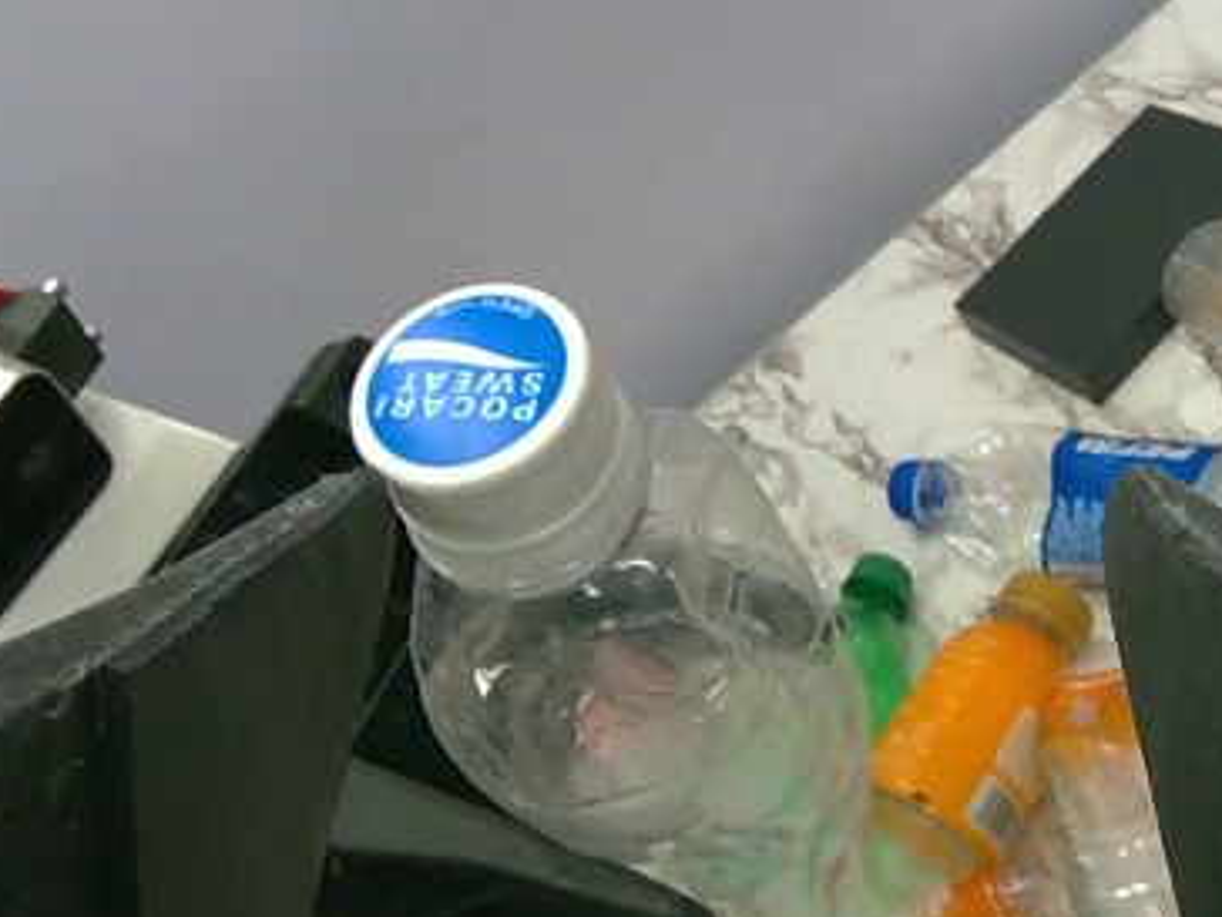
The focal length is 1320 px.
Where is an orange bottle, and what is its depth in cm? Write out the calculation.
Location: (958, 787)
Opposite edges: (916, 854), (1054, 578)
Apparent span = √((1054 - 916)² + (854 - 578)²) = 309 px
Actual span ≈ 12.3 cm
Distance from the camera = focal length · actual span / apparent span = 1320 · 12.3 / 309 = 52.5 cm
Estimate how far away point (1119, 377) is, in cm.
63.5
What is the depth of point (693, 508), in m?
0.178
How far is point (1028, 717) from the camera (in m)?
0.494
